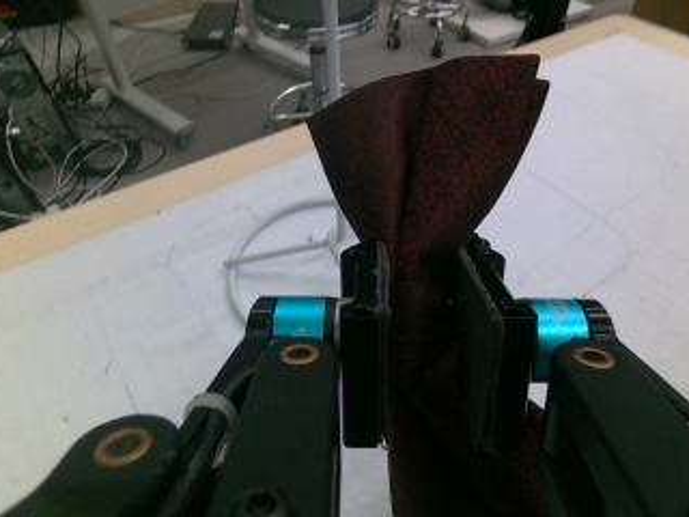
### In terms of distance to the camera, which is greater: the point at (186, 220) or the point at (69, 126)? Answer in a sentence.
The farther one is the point at (69, 126).

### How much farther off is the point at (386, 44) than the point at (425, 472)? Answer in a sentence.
It's 2095 mm deeper.

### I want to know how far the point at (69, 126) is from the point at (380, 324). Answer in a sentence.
The distance is about 1752 mm.

